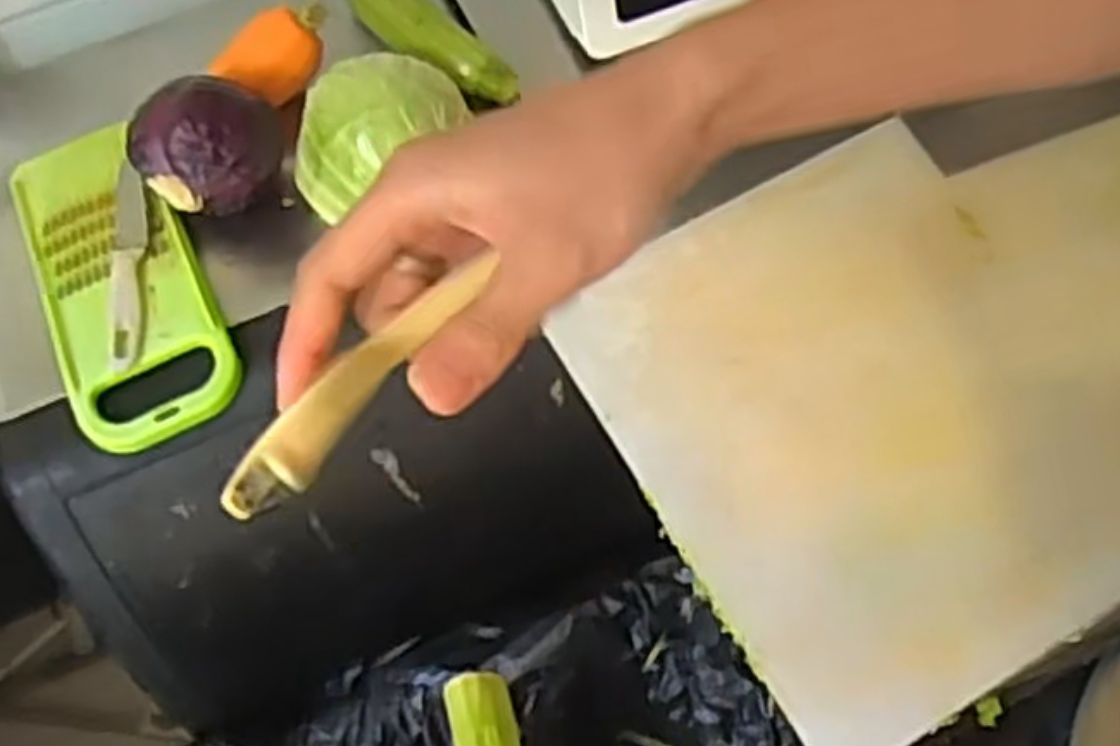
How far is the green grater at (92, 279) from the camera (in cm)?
76.2
